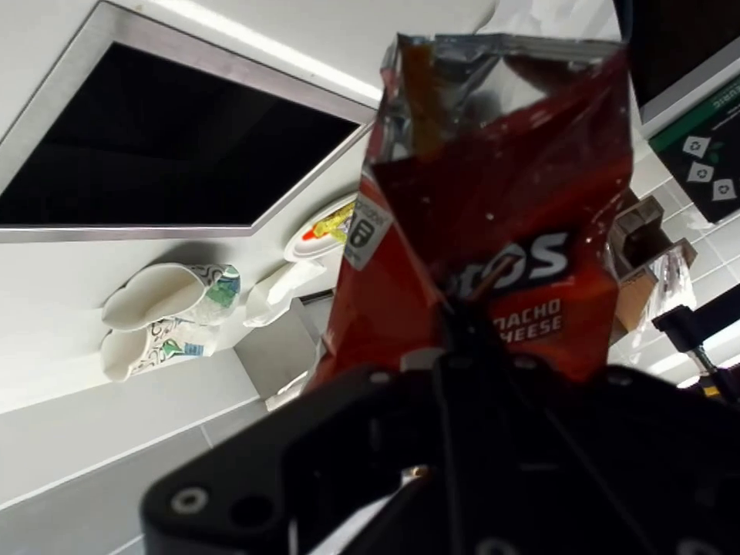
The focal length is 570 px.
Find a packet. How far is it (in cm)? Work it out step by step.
Location: (498, 166)
Edge pixels: (357, 201), (607, 231)
Apparent size = √((607 - 357)² + (231 - 201)²) = 252 px
Real size ≈ 6.7 cm
Distance = focal length · real size / apparent size = 570 · 6.7 / 252 = 15.2 cm
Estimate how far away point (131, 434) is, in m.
0.762
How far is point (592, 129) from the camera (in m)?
0.141
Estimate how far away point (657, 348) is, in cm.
174.7
